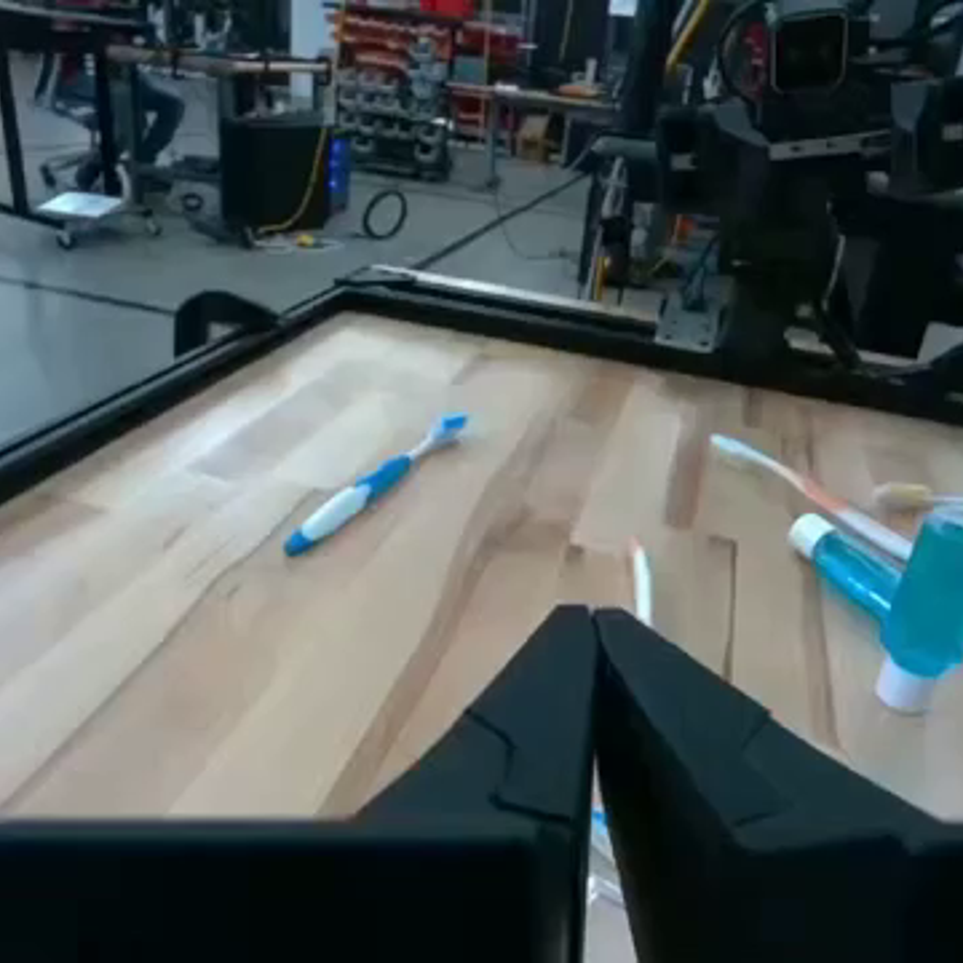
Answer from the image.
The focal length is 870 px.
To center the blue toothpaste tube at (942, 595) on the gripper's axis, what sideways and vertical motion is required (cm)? 12.5 centimetres to the right; 6.9 centimetres down
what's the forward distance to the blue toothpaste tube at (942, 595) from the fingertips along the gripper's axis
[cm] 14.8 centimetres
